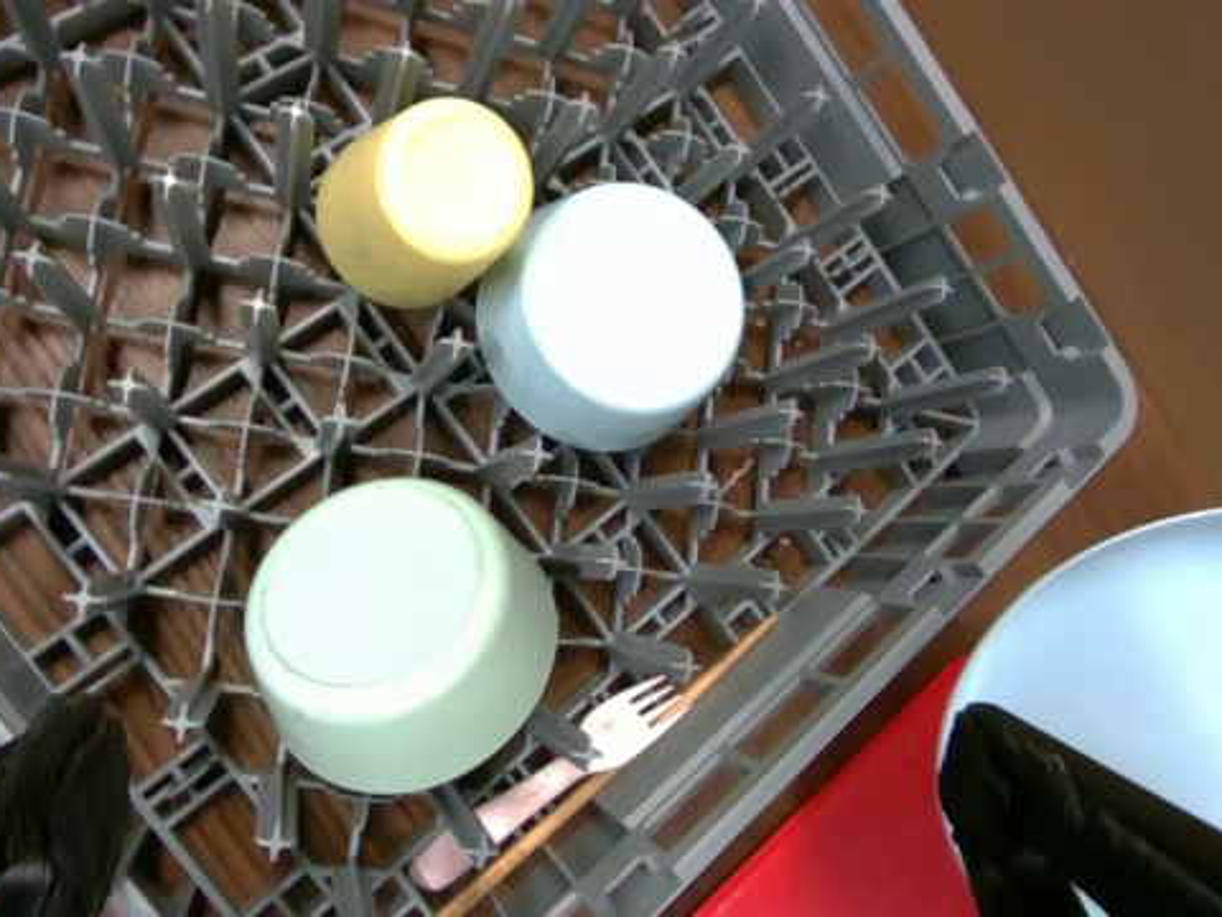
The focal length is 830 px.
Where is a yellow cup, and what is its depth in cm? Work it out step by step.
Position in the image: (428, 182)
Opposite edges: (379, 128), (475, 279)
Size in the image = sqrt((475 - 379)^2 + (279 - 128)^2) = 179 px
Real size ≈ 6.0 cm
Depth = focal length * real size / size in the image = 830 * 6.0 / 179 = 27.8 cm
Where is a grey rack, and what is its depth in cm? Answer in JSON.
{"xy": [62, 373], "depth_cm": 35.2}
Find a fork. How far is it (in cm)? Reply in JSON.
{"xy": [632, 717], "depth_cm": 34.7}
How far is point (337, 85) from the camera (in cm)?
39.6
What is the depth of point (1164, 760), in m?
0.288
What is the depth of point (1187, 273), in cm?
55.2
